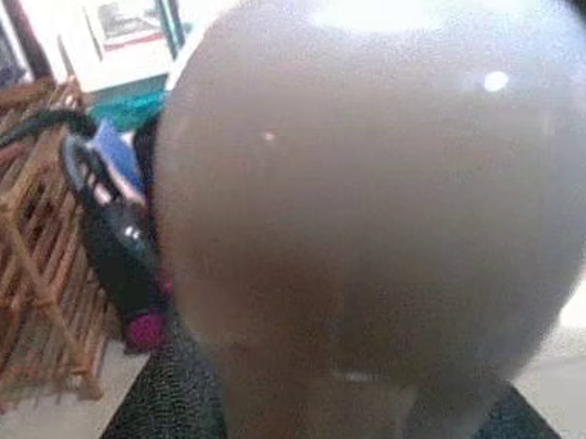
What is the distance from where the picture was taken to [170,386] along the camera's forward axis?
6.4 centimetres

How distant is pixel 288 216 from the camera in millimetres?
55

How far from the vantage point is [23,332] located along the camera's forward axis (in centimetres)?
116.2

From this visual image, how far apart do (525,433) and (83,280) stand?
118.3cm

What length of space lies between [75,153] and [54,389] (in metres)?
0.44

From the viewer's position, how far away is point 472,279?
0.06 metres

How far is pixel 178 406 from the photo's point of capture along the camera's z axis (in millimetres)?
61

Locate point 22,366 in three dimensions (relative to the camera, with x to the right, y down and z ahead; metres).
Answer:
(-0.507, 0.276, 1.120)

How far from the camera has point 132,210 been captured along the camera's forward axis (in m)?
1.11

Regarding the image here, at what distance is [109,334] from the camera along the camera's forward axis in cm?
121.6

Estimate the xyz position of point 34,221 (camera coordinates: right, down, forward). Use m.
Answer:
(-0.483, 0.003, 1.136)

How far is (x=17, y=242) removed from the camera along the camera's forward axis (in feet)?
2.92

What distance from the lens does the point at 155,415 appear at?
61 millimetres

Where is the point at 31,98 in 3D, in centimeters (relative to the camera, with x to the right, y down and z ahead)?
(-51.0, -23.5, 119.7)
